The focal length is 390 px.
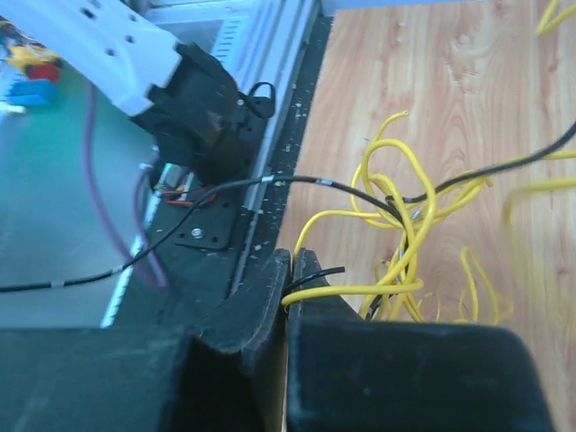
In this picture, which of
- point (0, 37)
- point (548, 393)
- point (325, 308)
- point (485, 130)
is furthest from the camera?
point (0, 37)

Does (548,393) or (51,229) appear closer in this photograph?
(548,393)

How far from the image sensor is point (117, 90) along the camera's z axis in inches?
12.10

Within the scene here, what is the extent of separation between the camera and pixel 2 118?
24.39 inches

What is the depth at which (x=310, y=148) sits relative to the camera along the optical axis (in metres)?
0.44

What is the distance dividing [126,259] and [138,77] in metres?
0.22

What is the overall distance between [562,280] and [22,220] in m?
0.61

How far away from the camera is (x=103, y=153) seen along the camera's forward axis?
52.1 cm

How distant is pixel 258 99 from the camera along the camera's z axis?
1.542 ft

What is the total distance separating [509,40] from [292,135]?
0.27m

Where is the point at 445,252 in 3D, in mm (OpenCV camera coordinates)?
(144, 33, 346)

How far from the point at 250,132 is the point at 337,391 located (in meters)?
0.44

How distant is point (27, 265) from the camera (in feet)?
1.56

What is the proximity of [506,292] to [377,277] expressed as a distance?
10.8cm

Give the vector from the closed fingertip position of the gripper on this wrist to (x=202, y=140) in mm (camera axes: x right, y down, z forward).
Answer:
(-75, -83, 192)

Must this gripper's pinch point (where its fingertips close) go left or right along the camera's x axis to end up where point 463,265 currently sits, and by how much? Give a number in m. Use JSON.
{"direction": "right", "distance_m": 0.154}

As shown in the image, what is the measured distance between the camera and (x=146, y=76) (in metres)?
0.30

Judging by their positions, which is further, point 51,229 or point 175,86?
point 51,229

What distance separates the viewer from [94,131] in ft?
1.79

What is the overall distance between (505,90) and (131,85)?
0.37 metres

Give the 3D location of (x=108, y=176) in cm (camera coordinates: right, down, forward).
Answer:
(-22.8, -5.0, 50.1)

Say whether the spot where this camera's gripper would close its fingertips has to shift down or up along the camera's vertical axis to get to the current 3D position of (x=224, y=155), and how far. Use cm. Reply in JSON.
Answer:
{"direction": "up", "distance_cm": 7.9}

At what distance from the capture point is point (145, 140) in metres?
0.51

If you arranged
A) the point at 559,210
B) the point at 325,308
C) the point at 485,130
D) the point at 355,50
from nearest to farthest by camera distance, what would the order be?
the point at 325,308
the point at 559,210
the point at 485,130
the point at 355,50

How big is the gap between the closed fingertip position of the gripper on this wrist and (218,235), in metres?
0.27

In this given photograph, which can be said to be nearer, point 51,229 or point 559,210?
point 559,210

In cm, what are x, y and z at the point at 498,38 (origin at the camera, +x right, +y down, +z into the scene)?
(24.1, -20.4, 42.7)
